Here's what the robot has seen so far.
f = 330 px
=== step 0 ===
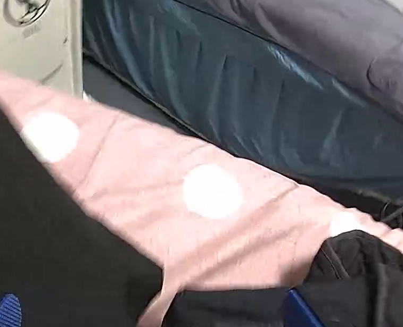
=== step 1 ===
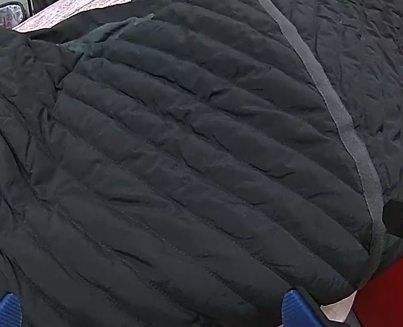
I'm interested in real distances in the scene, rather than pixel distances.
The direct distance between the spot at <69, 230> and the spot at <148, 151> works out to 7 centimetres.
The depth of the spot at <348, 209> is 19 centimetres.
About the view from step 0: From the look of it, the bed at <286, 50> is 80 centimetres from the camera.
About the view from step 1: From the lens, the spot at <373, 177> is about 20 centimetres away.
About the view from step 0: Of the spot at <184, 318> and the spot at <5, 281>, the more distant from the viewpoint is the spot at <184, 318>.
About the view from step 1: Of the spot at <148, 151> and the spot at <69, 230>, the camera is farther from the spot at <148, 151>.
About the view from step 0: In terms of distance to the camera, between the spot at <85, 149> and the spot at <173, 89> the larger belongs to the spot at <173, 89>.
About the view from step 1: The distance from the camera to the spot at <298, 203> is 19 centimetres.
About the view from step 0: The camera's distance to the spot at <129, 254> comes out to 22 centimetres.
